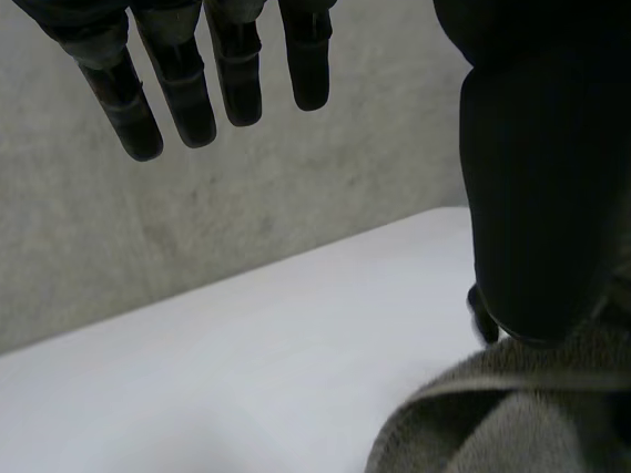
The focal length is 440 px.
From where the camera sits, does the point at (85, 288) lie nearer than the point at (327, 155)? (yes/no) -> yes
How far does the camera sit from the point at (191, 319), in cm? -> 58.7
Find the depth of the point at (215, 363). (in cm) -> 45.4
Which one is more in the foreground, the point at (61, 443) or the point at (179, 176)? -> point at (61, 443)
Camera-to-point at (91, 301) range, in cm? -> 63.7
